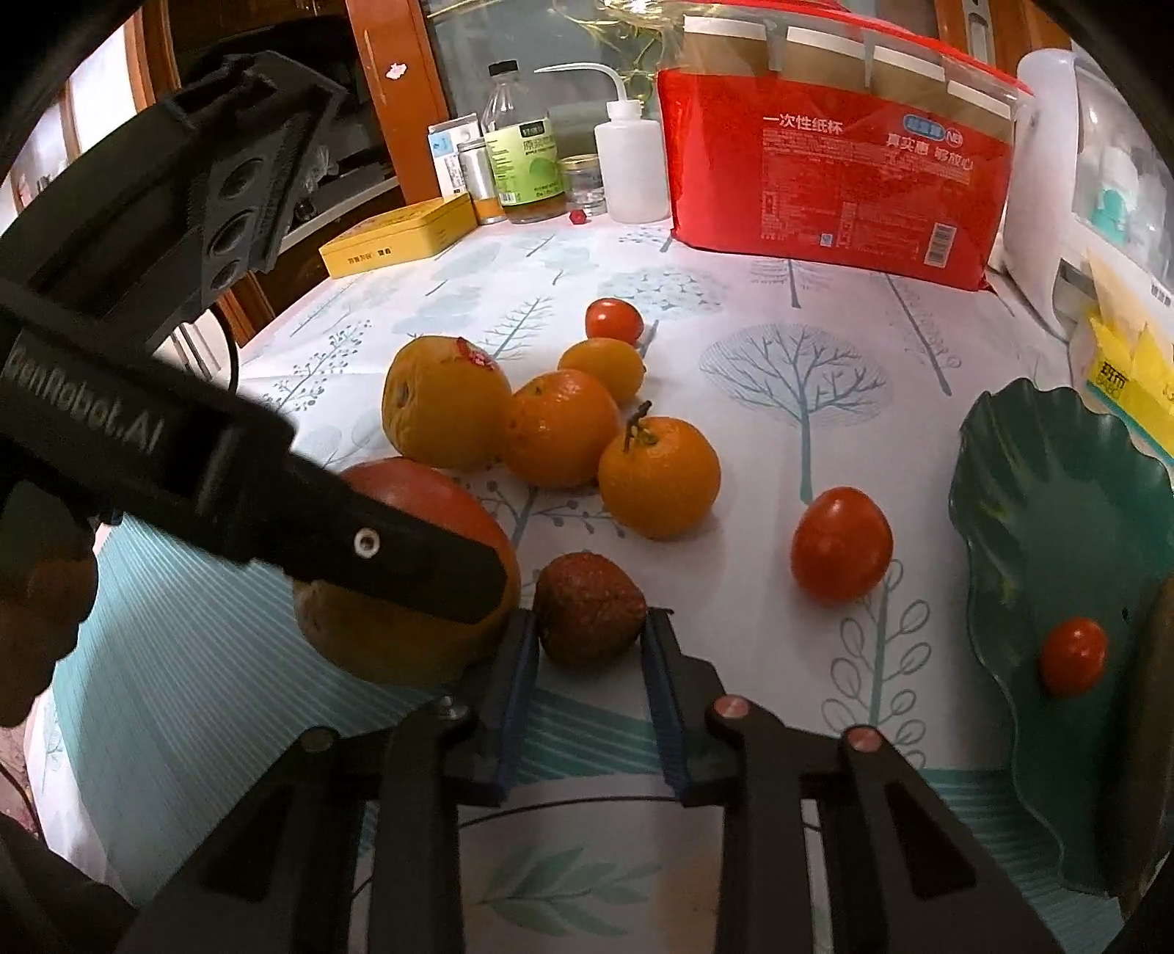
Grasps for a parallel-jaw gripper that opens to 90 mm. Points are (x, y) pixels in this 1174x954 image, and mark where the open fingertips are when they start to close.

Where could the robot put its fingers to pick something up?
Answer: [[562, 569], [730, 434]]

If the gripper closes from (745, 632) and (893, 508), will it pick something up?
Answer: Yes

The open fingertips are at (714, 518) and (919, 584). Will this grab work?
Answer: No

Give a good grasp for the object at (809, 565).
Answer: [[765, 524], [900, 608]]

